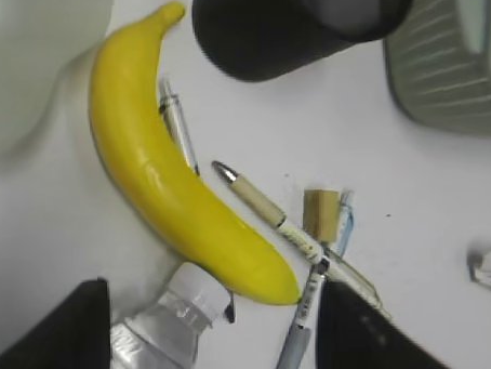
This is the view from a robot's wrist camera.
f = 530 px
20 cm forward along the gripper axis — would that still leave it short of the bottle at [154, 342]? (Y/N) N
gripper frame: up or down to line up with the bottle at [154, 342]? down
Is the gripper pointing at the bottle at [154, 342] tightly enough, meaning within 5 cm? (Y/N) N
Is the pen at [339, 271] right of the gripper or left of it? right
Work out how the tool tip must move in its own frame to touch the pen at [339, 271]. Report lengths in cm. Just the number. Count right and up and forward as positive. [8.0, -9.5, 18.4]
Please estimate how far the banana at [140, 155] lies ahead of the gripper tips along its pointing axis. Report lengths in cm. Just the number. 14.5
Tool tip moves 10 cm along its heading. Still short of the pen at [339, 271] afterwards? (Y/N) Y
